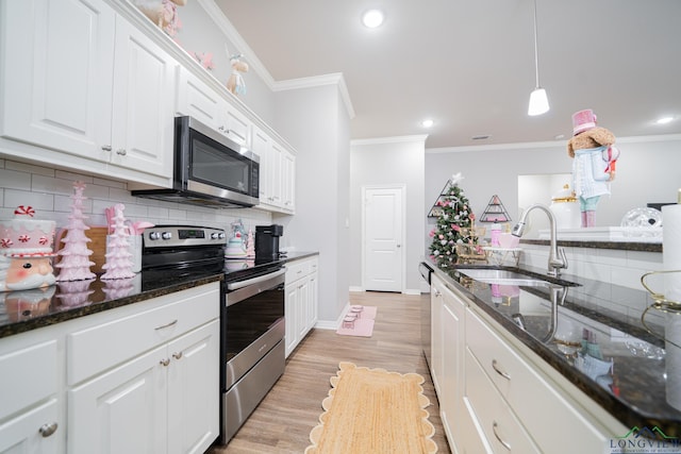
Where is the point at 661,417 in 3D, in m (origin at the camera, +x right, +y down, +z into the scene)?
(0.39, 0.23, 0.31)

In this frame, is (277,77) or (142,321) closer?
(142,321)

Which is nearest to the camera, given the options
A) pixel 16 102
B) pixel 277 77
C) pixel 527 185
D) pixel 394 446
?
pixel 16 102

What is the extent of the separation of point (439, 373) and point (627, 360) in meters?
1.30

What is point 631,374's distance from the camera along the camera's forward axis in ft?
1.36

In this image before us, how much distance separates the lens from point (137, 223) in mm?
1270

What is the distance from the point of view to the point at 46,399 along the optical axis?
66 centimetres

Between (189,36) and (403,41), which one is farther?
(403,41)

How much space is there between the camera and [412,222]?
506 cm

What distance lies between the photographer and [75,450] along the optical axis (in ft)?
2.35

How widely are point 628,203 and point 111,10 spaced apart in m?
7.91

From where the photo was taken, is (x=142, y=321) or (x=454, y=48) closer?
(x=142, y=321)

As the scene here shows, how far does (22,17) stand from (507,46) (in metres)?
3.44

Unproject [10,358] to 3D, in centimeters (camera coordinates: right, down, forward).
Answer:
(-76, 30, 59)

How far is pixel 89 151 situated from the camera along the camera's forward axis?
3.39ft

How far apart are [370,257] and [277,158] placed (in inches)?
121

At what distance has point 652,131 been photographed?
4.82 m

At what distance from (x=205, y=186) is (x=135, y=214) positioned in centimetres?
43

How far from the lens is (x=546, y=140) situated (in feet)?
17.5

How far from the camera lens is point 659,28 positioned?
2363mm

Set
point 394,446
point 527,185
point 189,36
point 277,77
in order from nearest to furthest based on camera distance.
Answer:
point 394,446, point 189,36, point 277,77, point 527,185

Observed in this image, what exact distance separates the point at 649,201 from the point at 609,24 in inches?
191

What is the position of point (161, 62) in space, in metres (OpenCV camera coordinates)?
(-0.93, -0.85, 1.34)
